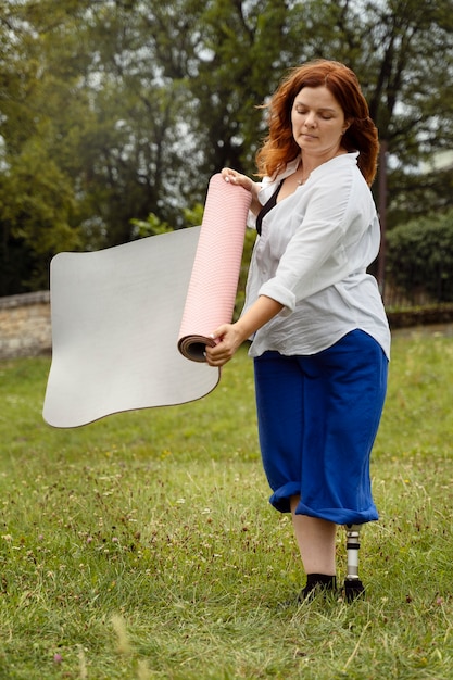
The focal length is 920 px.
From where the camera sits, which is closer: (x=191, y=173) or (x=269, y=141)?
(x=269, y=141)

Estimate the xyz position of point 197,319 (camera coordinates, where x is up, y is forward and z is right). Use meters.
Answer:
(0.06, 2.83, -0.09)

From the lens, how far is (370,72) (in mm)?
22250

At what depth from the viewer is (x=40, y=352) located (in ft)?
53.9

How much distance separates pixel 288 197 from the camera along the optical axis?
3.14 metres

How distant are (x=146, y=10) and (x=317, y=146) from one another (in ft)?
77.7

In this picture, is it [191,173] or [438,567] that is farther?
[191,173]

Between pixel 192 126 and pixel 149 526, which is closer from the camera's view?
pixel 149 526

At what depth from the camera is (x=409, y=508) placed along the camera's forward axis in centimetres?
465

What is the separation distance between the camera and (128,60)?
26.4 m

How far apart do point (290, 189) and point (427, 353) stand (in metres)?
8.88

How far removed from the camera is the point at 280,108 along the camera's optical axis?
327 cm

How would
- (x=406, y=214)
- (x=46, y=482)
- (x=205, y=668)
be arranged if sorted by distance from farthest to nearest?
1. (x=406, y=214)
2. (x=46, y=482)
3. (x=205, y=668)

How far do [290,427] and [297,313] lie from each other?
1.34 feet

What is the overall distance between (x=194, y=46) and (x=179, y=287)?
23211 millimetres

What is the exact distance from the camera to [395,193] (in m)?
23.5

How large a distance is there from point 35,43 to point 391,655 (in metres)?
16.7

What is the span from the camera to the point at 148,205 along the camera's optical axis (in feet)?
88.3

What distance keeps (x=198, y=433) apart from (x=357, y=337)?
624 centimetres

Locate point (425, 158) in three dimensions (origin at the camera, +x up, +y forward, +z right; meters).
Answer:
(4.75, 24.02, 5.19)

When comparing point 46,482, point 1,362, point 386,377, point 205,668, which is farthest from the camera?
point 1,362

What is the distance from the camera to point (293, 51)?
21703mm

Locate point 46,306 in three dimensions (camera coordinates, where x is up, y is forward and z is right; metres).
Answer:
(0.59, 16.28, -3.19)
